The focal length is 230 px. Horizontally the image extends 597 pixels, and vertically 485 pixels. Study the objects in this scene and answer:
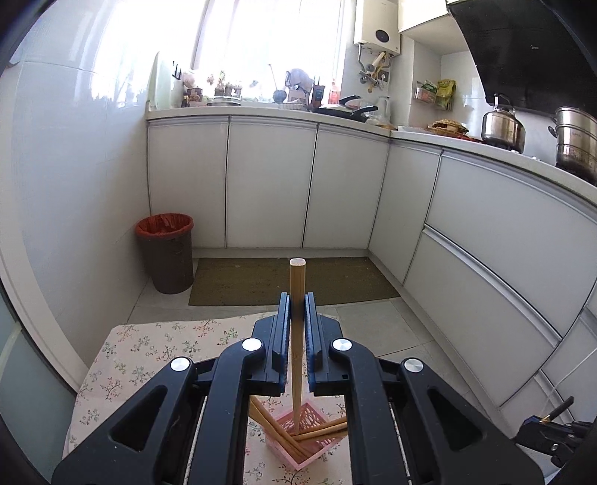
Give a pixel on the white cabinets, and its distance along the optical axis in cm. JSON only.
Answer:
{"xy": [269, 187], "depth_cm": 103.3}

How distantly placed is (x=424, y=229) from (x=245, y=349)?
0.943 metres

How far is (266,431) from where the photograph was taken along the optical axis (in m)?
0.201

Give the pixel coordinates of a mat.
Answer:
(284, 280)

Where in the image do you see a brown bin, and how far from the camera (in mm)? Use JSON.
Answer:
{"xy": [166, 257], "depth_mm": 790}

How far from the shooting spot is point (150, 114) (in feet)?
2.396

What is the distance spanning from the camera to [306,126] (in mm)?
932

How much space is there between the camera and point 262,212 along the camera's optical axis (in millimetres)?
1084

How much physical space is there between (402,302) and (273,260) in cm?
69.6

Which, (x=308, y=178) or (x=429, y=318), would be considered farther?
(x=308, y=178)

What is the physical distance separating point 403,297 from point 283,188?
2.565 feet

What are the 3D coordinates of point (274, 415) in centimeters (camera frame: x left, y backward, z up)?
(4.0, -30.0, -28.1)

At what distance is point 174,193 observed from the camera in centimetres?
94.4

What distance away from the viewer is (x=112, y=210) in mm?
596

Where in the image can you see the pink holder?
[312,444]

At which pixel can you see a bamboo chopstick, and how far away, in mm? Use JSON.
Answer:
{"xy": [297, 299], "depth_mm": 115}

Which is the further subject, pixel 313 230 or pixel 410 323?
pixel 313 230

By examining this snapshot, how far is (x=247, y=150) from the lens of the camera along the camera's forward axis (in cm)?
93.3

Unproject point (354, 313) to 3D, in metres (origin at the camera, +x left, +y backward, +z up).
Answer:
(-0.234, -0.921, -0.292)

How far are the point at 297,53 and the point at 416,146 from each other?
1.153 metres

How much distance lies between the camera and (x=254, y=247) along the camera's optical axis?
46.03 inches

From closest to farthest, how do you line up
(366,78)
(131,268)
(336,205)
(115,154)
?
1. (115,154)
2. (131,268)
3. (336,205)
4. (366,78)

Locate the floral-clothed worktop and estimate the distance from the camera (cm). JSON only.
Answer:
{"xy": [123, 358], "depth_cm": 32.0}
